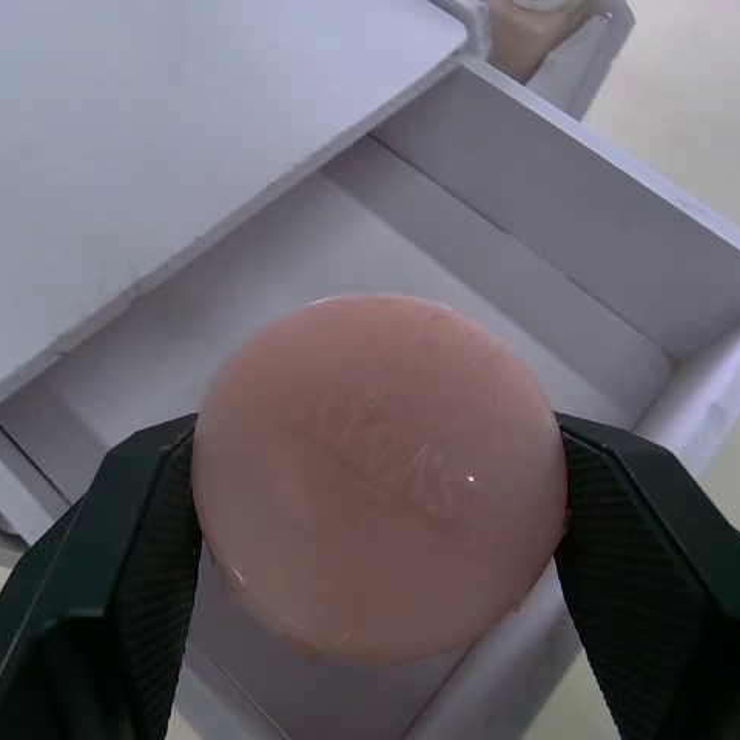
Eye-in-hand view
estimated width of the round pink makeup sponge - 0.05 m.
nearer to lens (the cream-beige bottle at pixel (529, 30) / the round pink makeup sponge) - The round pink makeup sponge.
